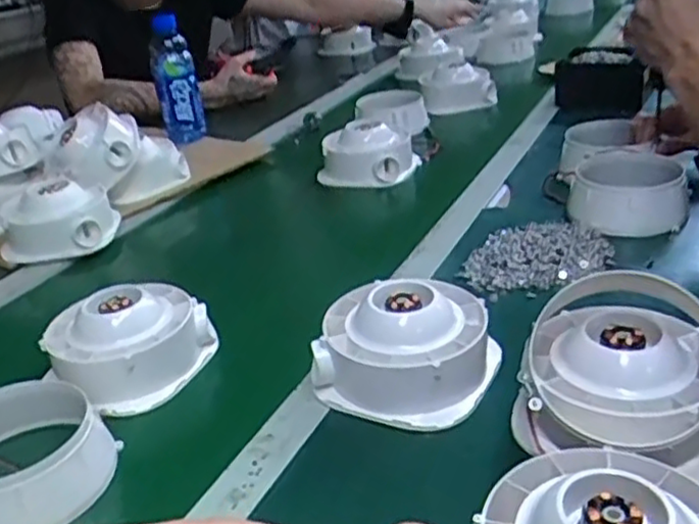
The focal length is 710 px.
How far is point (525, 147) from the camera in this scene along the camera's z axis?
101.0cm

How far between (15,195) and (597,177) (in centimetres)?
69.0

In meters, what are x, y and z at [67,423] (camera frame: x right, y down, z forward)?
(-0.213, 0.122, 0.534)

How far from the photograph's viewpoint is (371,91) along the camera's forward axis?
3.874 ft

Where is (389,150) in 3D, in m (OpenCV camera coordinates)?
(0.055, -0.153, 0.971)

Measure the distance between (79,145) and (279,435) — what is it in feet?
1.92

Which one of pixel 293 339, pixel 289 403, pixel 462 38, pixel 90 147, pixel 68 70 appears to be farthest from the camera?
pixel 293 339

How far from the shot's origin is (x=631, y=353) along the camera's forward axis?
0.46 metres

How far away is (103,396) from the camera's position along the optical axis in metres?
0.59

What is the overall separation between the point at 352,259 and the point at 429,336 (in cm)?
120.7

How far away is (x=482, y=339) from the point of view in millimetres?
539

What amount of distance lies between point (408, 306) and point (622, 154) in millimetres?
386

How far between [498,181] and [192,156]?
522mm

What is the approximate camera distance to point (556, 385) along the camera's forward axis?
473mm

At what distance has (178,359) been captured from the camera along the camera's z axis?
61.3cm

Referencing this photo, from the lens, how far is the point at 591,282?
1.529 feet

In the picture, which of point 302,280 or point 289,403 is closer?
point 289,403

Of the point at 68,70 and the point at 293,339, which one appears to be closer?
the point at 68,70

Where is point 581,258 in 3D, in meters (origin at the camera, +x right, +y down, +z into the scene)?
(0.229, -0.003, 0.699)

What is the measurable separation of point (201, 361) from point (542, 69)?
93.3 centimetres

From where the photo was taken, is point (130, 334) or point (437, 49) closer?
point (130, 334)

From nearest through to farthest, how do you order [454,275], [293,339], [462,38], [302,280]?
[454,275]
[462,38]
[302,280]
[293,339]

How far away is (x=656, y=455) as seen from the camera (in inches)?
15.97
